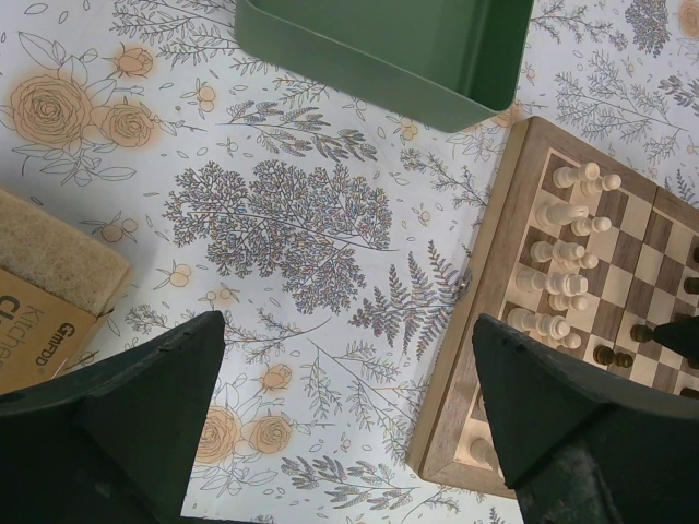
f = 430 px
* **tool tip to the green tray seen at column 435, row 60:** 10.1 inches.
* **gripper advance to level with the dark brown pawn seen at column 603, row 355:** 3.5 inches.
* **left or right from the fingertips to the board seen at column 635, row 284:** Right.
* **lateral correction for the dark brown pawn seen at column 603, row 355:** Right.
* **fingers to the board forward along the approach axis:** 5.6 inches.
